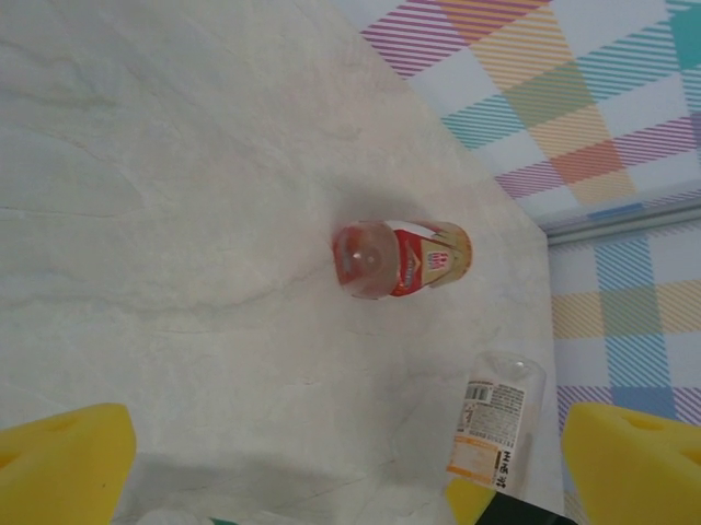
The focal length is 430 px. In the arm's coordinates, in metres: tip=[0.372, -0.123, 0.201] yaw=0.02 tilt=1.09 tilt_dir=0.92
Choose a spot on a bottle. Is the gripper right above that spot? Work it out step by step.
Bottle: pixel (386, 257)
Spot straight below the gripper: (57, 415)
Gap right in the image ~ 0.189 m
Gap up in the image ~ 0.112 m
Image right, in the arm's axes = (cos(yaw), sin(yaw)) = (cos(0.02), sin(0.02)) = (1.000, 0.020)
Image up, in the arm's axes = (-sin(yaw), cos(yaw)) = (-0.020, 1.000)
Move = gap right * image right + gap up * image up = 0.189 * (1.000, 0.020) + 0.112 * (-0.020, 1.000) = (0.187, 0.116) m
Target = tip + move = (0.372, -0.123) + (0.187, 0.116) = (0.559, -0.007) m
Length of the move = sqrt(0.187**2 + 0.116**2) = 0.220 m
Lined up (within 0.02 m)? 0.220 >= 0.02, so no
